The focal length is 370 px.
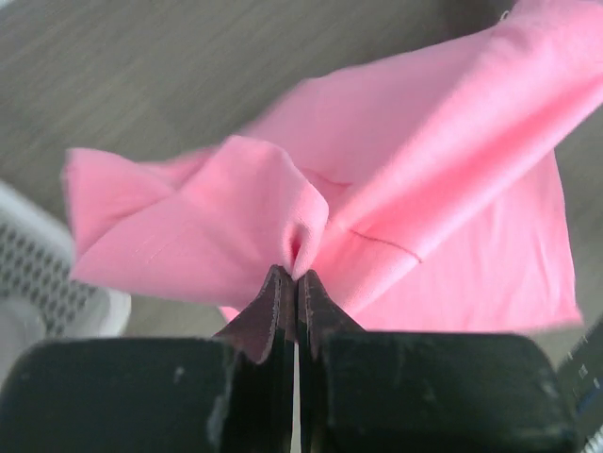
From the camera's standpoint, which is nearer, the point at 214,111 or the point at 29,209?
the point at 29,209

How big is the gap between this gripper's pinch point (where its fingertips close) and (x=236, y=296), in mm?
27

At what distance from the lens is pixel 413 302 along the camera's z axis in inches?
16.35

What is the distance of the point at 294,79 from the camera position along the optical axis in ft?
1.310

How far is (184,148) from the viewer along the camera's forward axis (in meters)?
0.376

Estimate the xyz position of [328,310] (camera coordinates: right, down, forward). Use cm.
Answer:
(0.7, 2.1, 9.6)

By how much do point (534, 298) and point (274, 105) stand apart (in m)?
0.392

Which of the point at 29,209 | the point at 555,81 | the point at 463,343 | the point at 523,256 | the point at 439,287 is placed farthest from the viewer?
the point at 523,256

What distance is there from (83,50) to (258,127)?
185 millimetres

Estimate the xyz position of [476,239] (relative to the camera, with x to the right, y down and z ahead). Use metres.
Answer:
(0.206, 0.013, 0.437)

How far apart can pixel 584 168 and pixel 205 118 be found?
480 mm

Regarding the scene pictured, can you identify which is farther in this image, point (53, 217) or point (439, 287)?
point (439, 287)

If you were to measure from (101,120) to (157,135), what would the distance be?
0.055 metres

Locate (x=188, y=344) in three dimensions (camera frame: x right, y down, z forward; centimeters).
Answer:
(-1.0, 1.1, 3.4)

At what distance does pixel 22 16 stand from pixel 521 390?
476 millimetres

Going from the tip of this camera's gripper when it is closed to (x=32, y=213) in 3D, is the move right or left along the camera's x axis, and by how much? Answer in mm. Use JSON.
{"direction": "left", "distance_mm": 192}

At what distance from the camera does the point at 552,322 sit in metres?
0.465

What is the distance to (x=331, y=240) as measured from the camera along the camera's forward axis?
15.8 cm

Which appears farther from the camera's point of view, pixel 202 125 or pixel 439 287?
pixel 439 287

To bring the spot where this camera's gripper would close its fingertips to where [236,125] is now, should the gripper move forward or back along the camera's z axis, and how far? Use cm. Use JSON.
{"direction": "forward", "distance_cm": 23.7}

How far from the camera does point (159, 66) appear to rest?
37.2 centimetres

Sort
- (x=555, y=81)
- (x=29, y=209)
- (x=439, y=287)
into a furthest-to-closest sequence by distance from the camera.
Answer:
1. (x=439, y=287)
2. (x=29, y=209)
3. (x=555, y=81)

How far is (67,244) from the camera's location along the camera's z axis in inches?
10.33

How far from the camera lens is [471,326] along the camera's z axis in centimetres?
43.3

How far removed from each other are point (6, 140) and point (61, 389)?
16.39 inches

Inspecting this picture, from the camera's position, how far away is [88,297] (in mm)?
344

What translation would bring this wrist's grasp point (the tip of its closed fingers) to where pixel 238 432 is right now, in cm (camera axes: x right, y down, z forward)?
(-0.4, 0.4, -10.9)
